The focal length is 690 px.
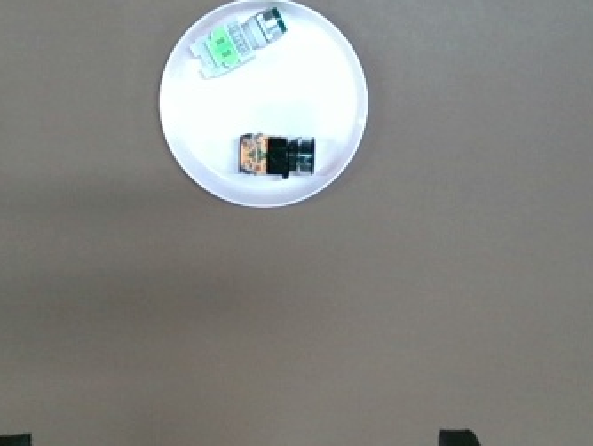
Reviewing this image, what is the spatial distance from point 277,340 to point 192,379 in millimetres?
92

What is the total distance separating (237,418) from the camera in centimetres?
68.1

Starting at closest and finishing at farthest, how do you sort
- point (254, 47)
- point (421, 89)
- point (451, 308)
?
point (254, 47), point (421, 89), point (451, 308)

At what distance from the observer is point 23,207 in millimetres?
640

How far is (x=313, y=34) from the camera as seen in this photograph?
60.0 cm

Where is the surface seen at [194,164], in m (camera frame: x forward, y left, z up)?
(0.618, 0.092, 0.053)

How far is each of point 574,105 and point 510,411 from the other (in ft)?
0.976

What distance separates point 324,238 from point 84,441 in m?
0.315

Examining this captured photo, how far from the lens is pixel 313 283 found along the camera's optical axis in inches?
25.72

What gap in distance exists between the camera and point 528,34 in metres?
0.607

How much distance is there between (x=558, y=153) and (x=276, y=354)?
323mm

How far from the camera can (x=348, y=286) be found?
2.145 feet

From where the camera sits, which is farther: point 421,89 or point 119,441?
point 119,441

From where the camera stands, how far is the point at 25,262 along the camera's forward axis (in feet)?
2.133

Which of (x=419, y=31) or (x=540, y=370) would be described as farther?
(x=540, y=370)

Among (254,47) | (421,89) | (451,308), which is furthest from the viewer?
(451,308)

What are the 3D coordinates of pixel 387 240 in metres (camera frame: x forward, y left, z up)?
(0.645, -0.085, -0.016)

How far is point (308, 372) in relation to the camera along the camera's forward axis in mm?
671

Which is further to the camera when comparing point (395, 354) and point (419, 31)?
point (395, 354)

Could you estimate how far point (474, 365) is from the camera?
0.669m

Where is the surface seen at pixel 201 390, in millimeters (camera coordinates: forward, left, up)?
(675, 93, -162)

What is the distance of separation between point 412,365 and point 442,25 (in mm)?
318

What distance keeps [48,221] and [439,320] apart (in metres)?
0.381
